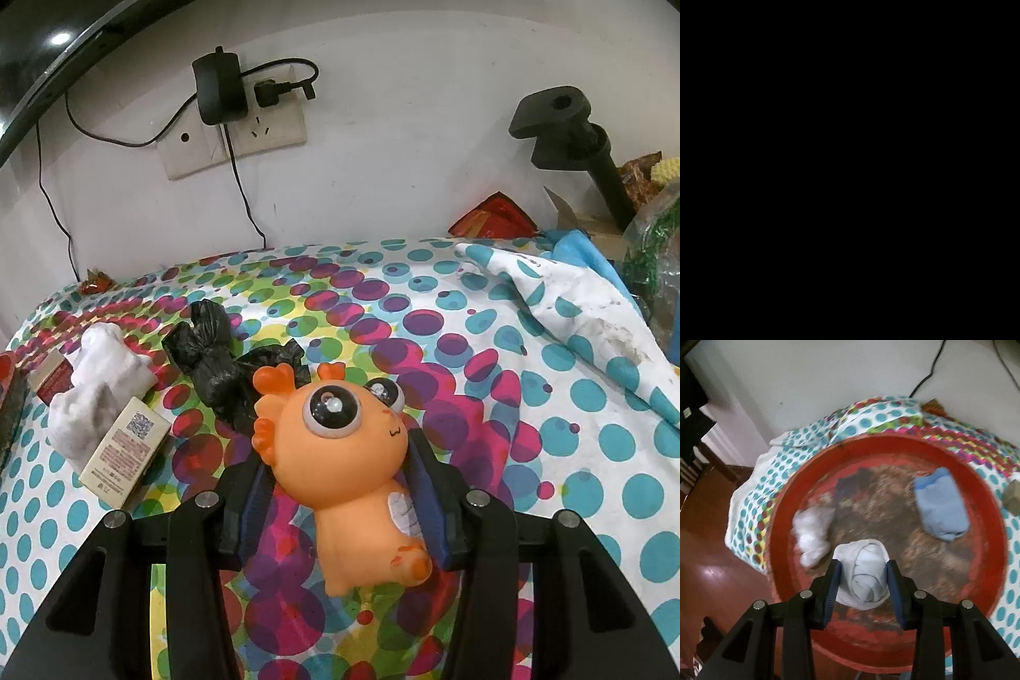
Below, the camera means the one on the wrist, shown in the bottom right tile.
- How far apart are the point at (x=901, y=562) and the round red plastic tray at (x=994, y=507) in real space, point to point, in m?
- 0.159 m
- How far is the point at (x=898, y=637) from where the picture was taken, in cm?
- 14.2 cm
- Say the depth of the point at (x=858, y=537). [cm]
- 20.7 cm
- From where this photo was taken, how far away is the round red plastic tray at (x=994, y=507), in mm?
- 160 mm
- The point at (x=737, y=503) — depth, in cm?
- 43.6 cm
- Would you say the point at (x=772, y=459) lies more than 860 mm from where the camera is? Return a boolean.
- False
